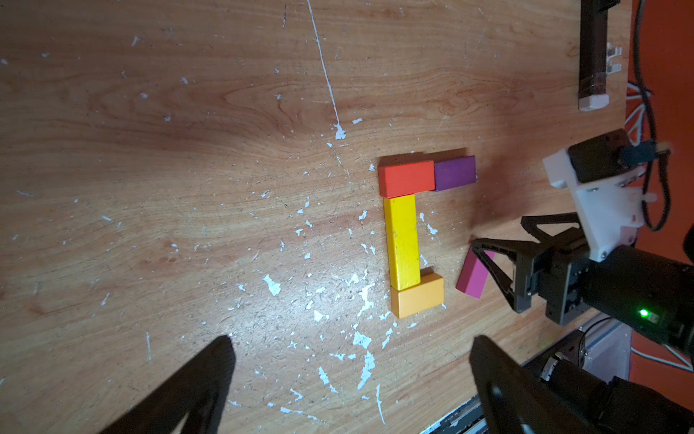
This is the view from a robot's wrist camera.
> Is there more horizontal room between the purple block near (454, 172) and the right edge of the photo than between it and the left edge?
no
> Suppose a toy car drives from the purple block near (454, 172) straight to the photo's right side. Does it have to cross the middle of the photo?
no
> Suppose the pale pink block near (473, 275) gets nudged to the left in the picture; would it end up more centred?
yes
